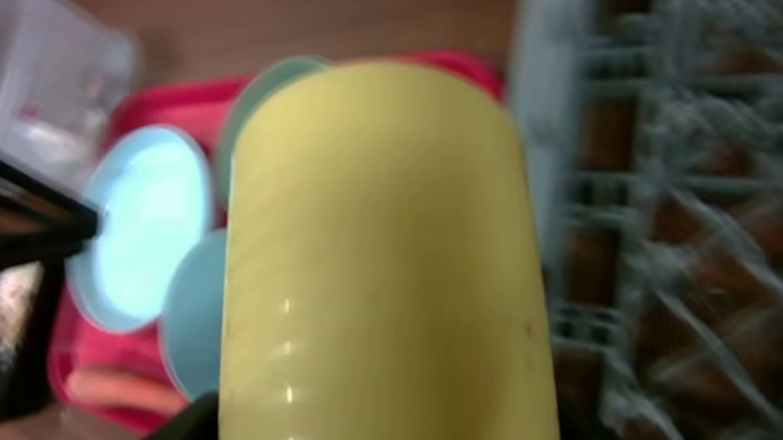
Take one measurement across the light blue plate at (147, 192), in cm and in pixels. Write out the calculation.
Real size ≈ 18.7 cm
Edge pixels: (85, 314), (189, 139)
Apparent size = √((189 − 85)² + (314 − 139)²) = 204 px
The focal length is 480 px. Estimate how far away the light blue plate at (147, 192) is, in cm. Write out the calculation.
Depth = focal length × real size / apparent size = 480 × 18.7 / 204 = 44.0 cm
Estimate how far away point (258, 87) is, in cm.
34.0
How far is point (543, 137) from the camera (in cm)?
21.4
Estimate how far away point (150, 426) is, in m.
0.381
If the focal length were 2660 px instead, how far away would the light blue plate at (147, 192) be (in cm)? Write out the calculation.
Depth = focal length × real size / apparent size = 2660 × 18.7 / 204 = 243.8 cm
